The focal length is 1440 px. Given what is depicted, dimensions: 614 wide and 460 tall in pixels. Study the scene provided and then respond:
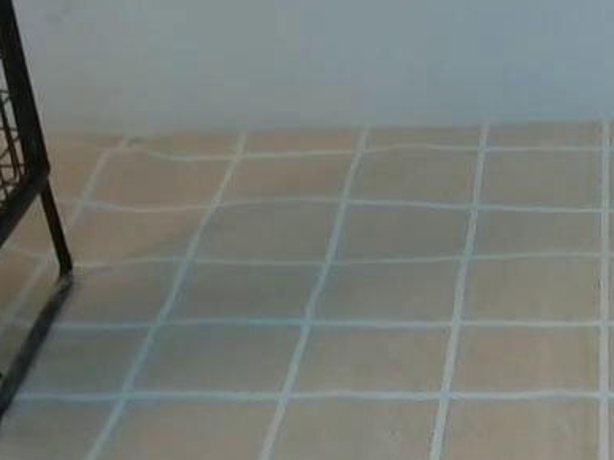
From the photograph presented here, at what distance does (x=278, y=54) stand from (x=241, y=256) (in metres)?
0.106

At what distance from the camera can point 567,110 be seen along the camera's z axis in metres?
0.598

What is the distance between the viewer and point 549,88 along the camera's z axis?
594mm

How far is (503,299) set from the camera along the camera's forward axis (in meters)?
0.489

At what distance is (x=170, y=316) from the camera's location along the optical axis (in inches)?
19.72

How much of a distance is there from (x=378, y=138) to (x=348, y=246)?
8.8 cm

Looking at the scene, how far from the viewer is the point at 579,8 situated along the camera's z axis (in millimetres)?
575

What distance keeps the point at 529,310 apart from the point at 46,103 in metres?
0.240

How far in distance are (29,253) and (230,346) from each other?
4.12 inches

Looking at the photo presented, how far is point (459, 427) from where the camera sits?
42.8 centimetres

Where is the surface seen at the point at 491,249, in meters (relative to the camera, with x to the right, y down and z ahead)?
(0.065, 0.006, 0.518)

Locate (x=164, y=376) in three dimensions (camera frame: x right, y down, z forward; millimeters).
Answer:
(-45, 47, 470)

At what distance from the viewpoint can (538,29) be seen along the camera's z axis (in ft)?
1.909

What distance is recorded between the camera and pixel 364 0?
585 mm

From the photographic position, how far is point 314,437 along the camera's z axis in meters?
0.433

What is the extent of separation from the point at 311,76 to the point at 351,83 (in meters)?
0.016

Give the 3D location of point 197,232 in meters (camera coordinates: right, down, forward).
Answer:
(-0.039, 0.001, 0.552)

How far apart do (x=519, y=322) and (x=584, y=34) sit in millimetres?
158
